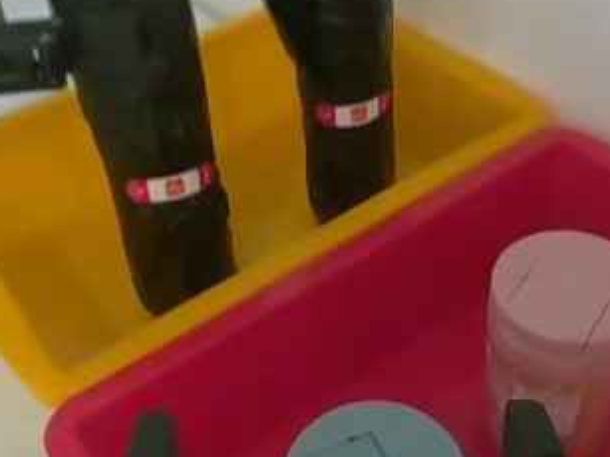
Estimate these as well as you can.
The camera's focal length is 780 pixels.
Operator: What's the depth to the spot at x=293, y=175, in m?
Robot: Roughly 0.423 metres from the viewpoint.
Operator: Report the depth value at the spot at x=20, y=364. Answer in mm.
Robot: Looks like 262 millimetres.
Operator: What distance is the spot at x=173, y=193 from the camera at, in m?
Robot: Roughly 0.302 metres from the viewpoint.
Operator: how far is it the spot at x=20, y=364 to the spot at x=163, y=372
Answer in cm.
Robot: Around 5.0 centimetres.
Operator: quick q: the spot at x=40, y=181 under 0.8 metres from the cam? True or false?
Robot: True
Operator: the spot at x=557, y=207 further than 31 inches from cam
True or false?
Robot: False
